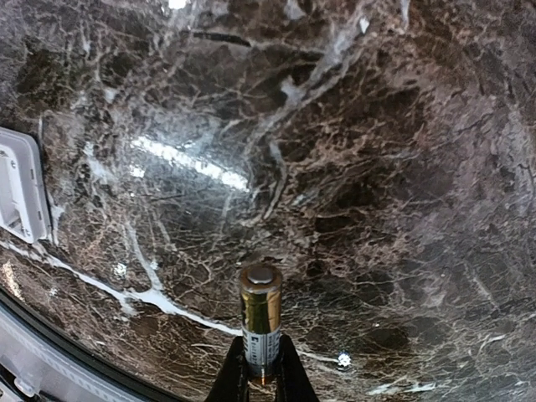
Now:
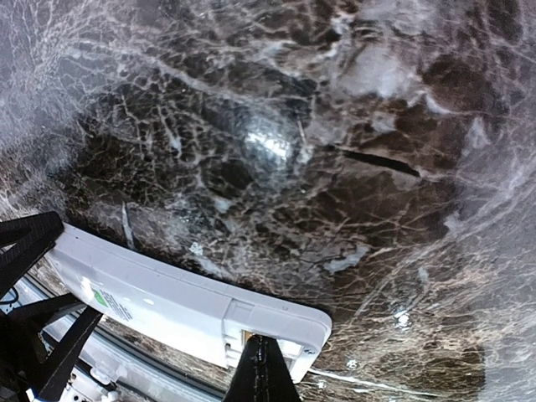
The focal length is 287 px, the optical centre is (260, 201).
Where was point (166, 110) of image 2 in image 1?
[85, 22]
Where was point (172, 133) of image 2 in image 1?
[86, 39]
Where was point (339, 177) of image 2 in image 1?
[190, 55]
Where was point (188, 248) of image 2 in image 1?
[82, 150]
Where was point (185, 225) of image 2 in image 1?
[82, 123]
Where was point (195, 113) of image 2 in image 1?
[102, 21]
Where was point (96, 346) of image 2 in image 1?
[13, 334]
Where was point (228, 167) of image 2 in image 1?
[117, 59]
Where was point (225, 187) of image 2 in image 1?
[114, 77]
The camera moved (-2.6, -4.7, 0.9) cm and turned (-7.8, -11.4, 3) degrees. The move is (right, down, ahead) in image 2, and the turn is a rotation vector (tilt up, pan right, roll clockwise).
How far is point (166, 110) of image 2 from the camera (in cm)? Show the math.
In image 1: (85, 22)
Lens distortion: too large to triangulate
Depth by eye ≈ 6.6 cm
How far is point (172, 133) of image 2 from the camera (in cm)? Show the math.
In image 1: (86, 39)
Lens distortion: too large to triangulate
Depth by eye ≈ 7.0 cm
